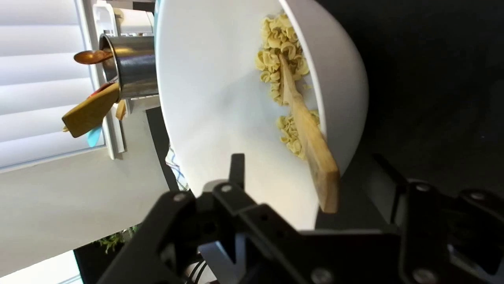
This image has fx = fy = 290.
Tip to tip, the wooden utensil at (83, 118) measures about twelve centimetres.
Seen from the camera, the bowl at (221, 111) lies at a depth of forty-three centimetres.
